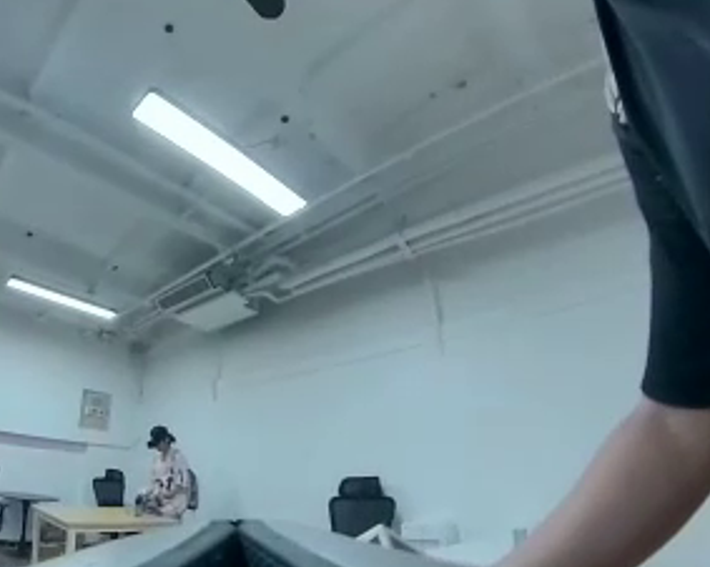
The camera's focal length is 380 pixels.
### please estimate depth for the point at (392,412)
It's roughly 321.5 centimetres from the lens.

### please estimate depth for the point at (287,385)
It's roughly 379.3 centimetres from the lens.

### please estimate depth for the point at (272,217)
It's roughly 383.5 centimetres from the lens.

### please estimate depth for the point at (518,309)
It's roughly 308.2 centimetres from the lens.

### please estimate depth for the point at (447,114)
It's roughly 324.3 centimetres from the lens.

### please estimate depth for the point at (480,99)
It's roughly 314.6 centimetres from the lens.

